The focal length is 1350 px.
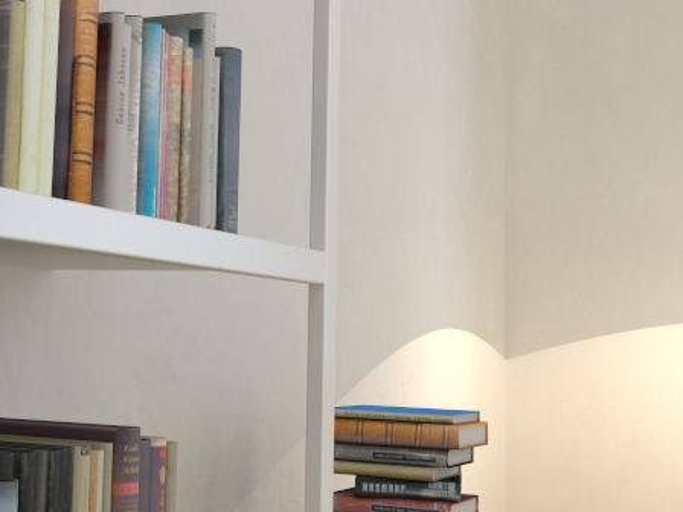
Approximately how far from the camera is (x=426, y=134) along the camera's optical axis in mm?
3837

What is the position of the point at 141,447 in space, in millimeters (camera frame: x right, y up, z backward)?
(-219, -209, -1478)

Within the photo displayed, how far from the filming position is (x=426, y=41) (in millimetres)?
3849

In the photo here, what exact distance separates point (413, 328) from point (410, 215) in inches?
11.9

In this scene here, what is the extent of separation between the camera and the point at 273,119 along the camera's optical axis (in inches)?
111

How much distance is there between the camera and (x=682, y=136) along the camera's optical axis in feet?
14.7

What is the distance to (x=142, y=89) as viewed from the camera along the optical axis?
4.88 ft

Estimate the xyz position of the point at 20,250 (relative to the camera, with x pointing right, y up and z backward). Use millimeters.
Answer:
(-382, 5, -1586)

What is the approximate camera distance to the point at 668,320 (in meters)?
4.47

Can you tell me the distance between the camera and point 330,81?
1848mm

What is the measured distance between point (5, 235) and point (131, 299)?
1.14 metres

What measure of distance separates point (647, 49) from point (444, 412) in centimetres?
239

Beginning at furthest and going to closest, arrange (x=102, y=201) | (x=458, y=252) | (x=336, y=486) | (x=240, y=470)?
(x=458, y=252)
(x=336, y=486)
(x=240, y=470)
(x=102, y=201)

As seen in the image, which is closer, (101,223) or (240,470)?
(101,223)

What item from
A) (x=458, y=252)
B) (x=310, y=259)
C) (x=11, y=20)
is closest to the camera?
(x=11, y=20)

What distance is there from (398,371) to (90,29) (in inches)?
91.0

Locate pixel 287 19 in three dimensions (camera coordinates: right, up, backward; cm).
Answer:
(-12, 51, -290)

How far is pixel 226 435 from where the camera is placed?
260 centimetres

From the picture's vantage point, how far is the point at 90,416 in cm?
213

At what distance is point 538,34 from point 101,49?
11.3ft

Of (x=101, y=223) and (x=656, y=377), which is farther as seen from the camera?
(x=656, y=377)

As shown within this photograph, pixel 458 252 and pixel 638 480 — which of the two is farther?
pixel 638 480

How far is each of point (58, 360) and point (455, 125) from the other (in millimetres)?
2280
